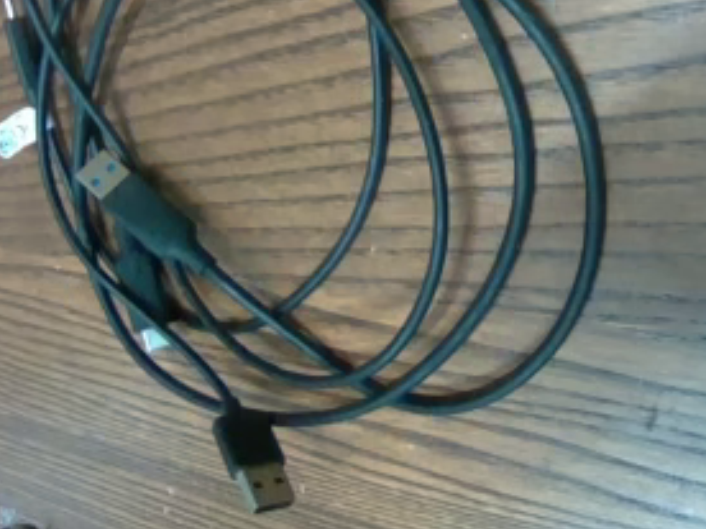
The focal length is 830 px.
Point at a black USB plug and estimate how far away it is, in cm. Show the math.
Position in the image: (254, 456)
Edges: (238, 407), (267, 510)
Apparent size = √((267 − 238)² + (510 − 407)²) = 107 px
True size ≈ 3.1 cm
Depth = focal length × true size ÷ apparent size = 830 × 3.1 ÷ 107 = 24.0 cm
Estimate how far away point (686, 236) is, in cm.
17.2
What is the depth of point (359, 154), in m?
0.21
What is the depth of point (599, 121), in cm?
17.3
